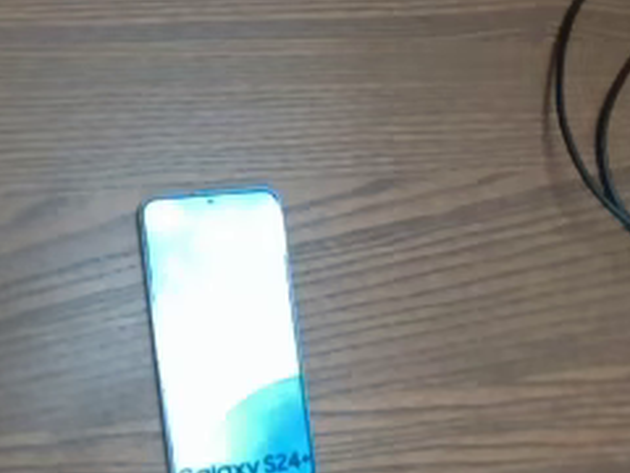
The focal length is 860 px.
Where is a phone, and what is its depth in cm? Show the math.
Position in the image: (216, 250)
Edges: (157, 353), (297, 335)
Size in the image = √((297 - 157)² + (353 - 335)²) = 141 px
Real size ≈ 7.5 cm
Depth = focal length · real size / size in the image = 860 · 7.5 / 141 = 45.7 cm
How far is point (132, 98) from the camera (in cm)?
45.4
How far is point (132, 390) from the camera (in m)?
0.437
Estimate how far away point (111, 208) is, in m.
0.445
